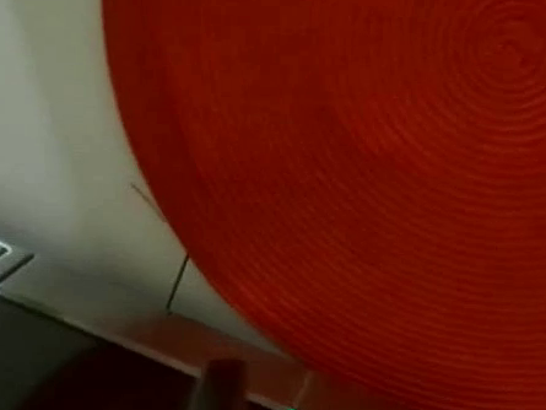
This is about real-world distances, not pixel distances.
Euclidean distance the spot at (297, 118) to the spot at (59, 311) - 13.9 cm
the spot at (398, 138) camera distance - 40.9 cm
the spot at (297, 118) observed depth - 41.8 cm
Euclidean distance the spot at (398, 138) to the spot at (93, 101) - 14.8 cm
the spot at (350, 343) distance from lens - 44.5 cm
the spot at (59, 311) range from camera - 40.8 cm
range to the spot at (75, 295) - 42.6 cm
